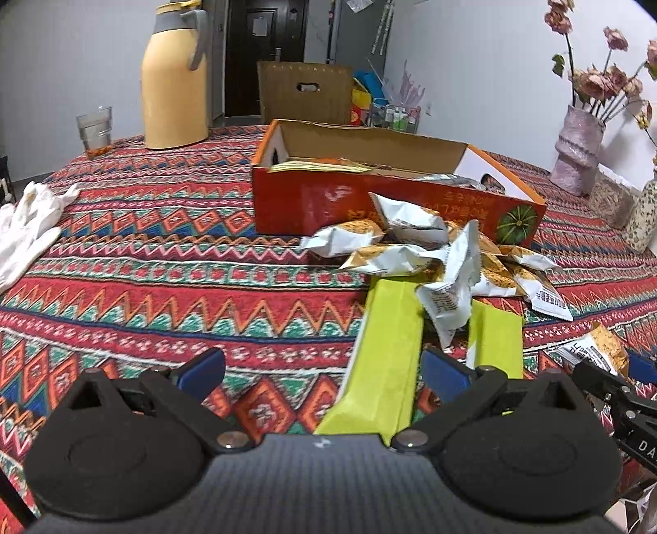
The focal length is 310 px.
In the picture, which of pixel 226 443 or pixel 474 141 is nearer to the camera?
pixel 226 443

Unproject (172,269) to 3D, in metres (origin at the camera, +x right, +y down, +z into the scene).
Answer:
(-0.131, -0.004, 0.243)

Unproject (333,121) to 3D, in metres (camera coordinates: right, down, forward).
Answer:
(0.038, -0.629, 1.156)

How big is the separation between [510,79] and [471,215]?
1206 millimetres

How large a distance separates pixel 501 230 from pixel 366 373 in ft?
0.813

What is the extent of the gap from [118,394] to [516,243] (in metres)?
0.384

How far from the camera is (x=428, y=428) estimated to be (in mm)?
63

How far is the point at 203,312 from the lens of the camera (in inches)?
8.29

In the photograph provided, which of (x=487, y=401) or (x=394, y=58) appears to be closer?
(x=487, y=401)

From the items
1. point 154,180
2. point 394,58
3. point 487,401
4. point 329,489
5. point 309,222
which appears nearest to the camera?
point 329,489

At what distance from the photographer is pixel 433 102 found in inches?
65.64

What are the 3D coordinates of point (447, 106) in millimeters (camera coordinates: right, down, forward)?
(726, -991, 1506)

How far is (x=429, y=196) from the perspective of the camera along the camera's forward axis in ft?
0.887

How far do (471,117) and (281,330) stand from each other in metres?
1.588

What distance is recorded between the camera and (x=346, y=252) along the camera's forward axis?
0.812 feet

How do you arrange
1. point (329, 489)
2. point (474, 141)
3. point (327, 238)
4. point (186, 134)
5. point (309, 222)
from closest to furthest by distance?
point (329, 489) < point (327, 238) < point (309, 222) < point (186, 134) < point (474, 141)

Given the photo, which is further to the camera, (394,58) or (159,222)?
(394,58)

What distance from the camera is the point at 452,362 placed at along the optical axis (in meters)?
0.114

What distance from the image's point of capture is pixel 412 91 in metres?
1.952

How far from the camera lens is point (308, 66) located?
1032 mm

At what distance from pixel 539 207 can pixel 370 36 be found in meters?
3.031

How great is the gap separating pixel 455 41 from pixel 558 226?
1.582 metres

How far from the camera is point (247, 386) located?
0.168 meters
